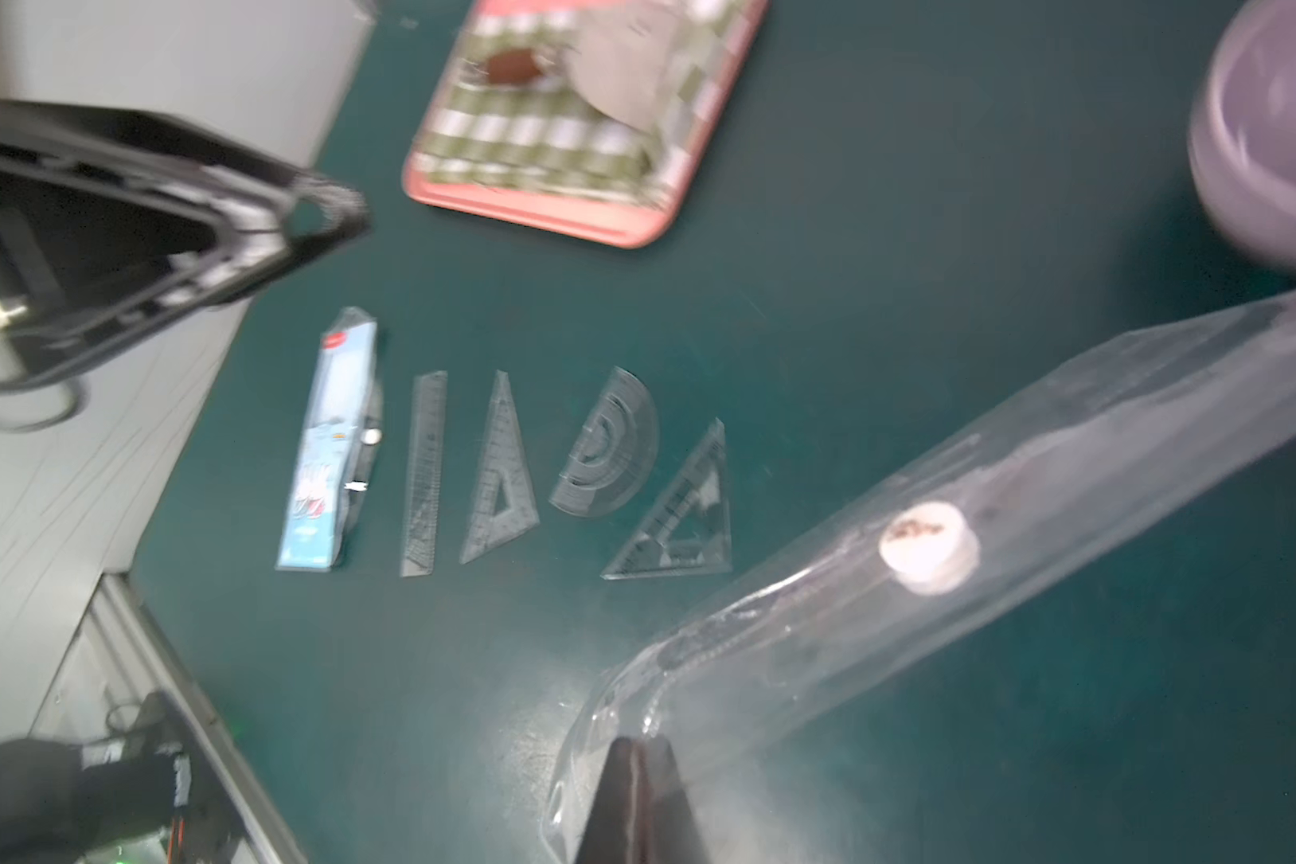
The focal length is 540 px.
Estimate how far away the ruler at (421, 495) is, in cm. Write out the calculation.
Physical size ≈ 16.3 cm
Edge pixels: (416, 576), (431, 373)
Size in the image = sqrt((431 - 416)^2 + (576 - 373)^2) = 204 px
Depth = focal length * physical size / size in the image = 540 * 16.3 / 204 = 43.1 cm
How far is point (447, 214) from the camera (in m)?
0.514
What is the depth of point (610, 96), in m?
0.418
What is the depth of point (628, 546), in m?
0.344
